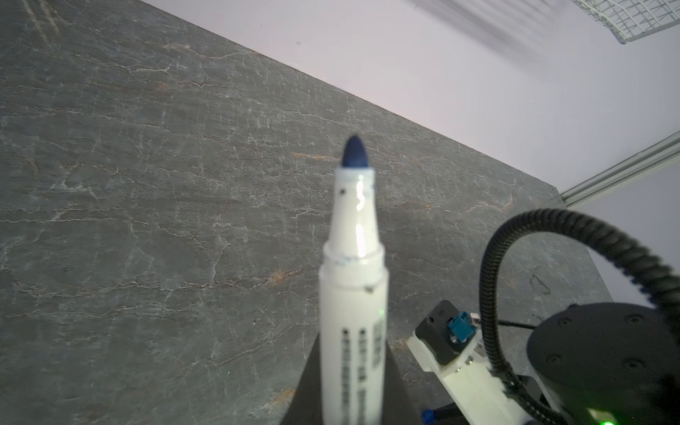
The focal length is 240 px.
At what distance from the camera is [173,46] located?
35.3 cm

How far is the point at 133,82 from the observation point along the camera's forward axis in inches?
11.83

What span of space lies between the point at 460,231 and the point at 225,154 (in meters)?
0.377

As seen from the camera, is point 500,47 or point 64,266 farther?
point 500,47

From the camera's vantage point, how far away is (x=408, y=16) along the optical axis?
380 millimetres

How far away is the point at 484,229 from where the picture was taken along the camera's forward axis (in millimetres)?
436

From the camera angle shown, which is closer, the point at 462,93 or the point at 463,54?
the point at 463,54

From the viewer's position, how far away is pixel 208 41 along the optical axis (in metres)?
0.387

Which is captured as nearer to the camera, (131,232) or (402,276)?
(131,232)

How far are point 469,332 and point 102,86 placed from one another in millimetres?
452

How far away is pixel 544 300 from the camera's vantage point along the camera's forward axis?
16.08 inches

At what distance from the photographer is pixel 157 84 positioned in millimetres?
312

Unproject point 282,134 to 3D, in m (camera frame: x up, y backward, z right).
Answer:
(0.103, -0.355, -0.092)

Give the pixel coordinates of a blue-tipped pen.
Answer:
(353, 287)

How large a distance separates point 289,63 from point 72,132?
0.315 metres

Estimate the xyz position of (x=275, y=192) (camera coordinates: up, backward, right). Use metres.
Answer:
(0.020, -0.305, -0.088)

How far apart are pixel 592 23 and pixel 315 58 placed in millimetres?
448

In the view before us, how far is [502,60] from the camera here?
422 millimetres
